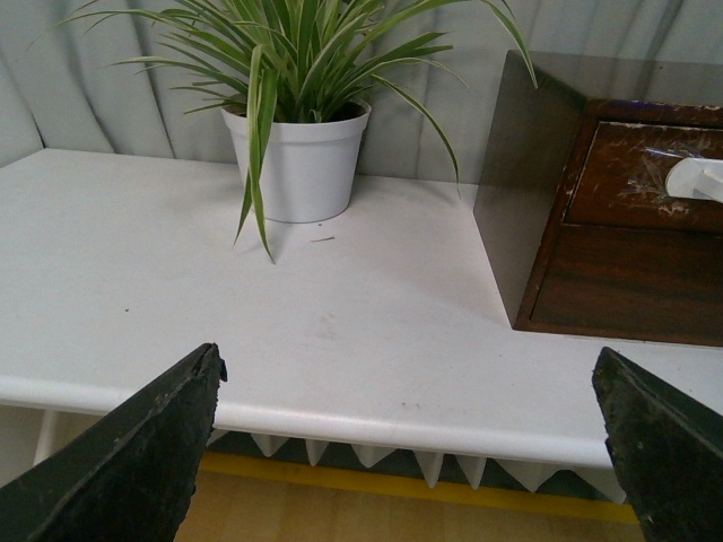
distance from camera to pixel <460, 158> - 26.2 inches
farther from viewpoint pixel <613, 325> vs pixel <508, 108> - Pixel <508, 108>
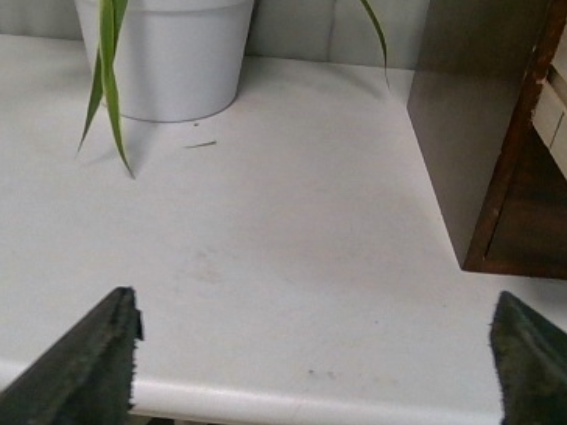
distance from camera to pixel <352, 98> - 25.1 inches
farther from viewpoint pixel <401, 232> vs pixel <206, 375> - Pixel <401, 232>
